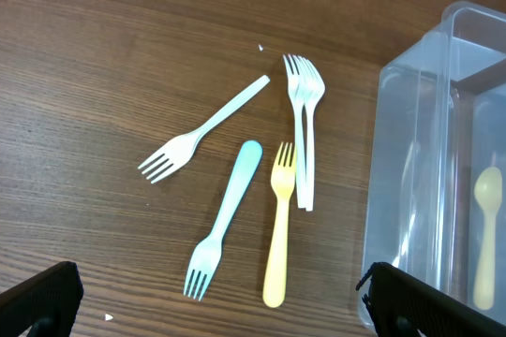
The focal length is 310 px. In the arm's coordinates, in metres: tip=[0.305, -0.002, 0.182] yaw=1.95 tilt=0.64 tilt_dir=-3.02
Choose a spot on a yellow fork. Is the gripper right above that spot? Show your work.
Yellow fork: at (285, 165)
Where the gripper would land: (185, 237)
Error right in the image ≈ 0.100 m
Error up in the image ≈ 0.073 m
Image right, in the arm's axes = (cos(yaw), sin(yaw)) = (cos(1.95), sin(1.95)) = (-0.370, 0.929)
Image up, in the arm's axes = (-sin(yaw), cos(yaw)) = (-0.929, -0.370)
Move = error right × image right + error up × image up = 0.100 × (-0.370, 0.929) + 0.073 × (-0.929, -0.370) = (-0.105, 0.066) m
Target = tip + move = (0.305, -0.002) + (-0.105, 0.066) = (0.200, 0.064) m
Length of the move = √((-0.105)² + 0.066²) = 0.124 m
Lined up (within 0.02 m)? 0.124 ≥ 0.02, so no
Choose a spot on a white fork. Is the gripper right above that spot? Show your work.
White fork: at (172, 155)
Where the gripper would land: (185, 237)
Error right in the image ≈ -0.014 m
Error up in the image ≈ 0.076 m
Image right, in the arm's axes = (cos(yaw), sin(yaw)) = (cos(1.95), sin(1.95)) = (-0.370, 0.929)
Image up, in the arm's axes = (-sin(yaw), cos(yaw)) = (-0.929, -0.370)
Move = error right × image right + error up × image up = -0.014 × (-0.370, 0.929) + 0.076 × (-0.929, -0.370) = (-0.065, -0.041) m
Target = tip + move = (0.305, -0.002) + (-0.065, -0.041) = (0.240, -0.043) m
Length of the move = √((-0.065)² + (-0.041)²) = 0.077 m
Lined up (within 0.02 m)? 0.077 ≥ 0.02, so no
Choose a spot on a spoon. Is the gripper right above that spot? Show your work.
Spoon: at (489, 183)
Where the gripper would land: (185, 237)
Error right in the image ≈ 0.363 m
Error up in the image ≈ 0.064 m
Image right, in the arm's axes = (cos(yaw), sin(yaw)) = (cos(1.95), sin(1.95)) = (-0.370, 0.929)
Image up, in the arm's axes = (-sin(yaw), cos(yaw)) = (-0.929, -0.370)
Move = error right × image right + error up × image up = 0.363 × (-0.370, 0.929) + 0.064 × (-0.929, -0.370) = (-0.194, 0.314) m
Target = tip + move = (0.305, -0.002) + (-0.194, 0.314) = (0.111, 0.312) m
Length of the move = √((-0.194)² + 0.314²) = 0.369 m
Lined up (within 0.02 m)? 0.369 ≥ 0.02, so no
